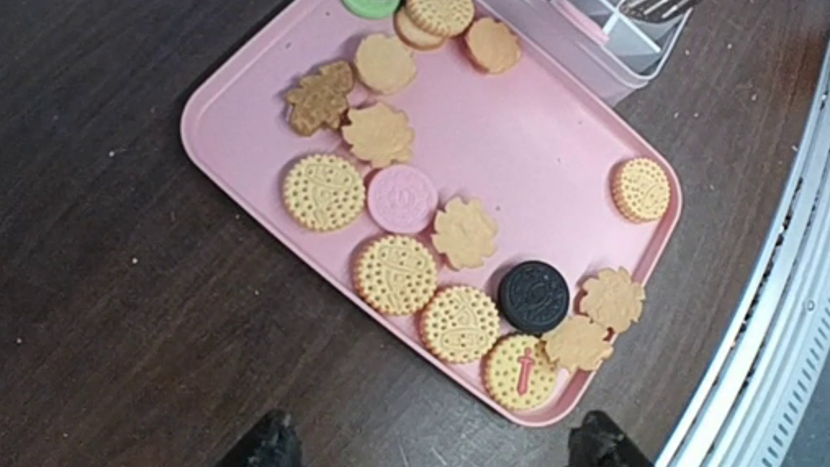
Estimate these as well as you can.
- Spatially speaking, is the pink tray at (523,141) on the right-hand side of the gripper?
- Yes
- If the fingertips moved straight toward the grey divided box at (559,5) and could travel 24 inches, would they reach it?
- Yes
- Where is the grey divided box at (559,5) relative to the pale pink round cookie in the image, left or right?
- Right
- Relative to the photo, should the grey divided box at (559,5) be pushed down or up so it arrives at the pink tray at (523,141)?
- Down
- Is a 19 inches forward movement of the gripper going to undershoot the pale pink round cookie with the fingertips?
- No
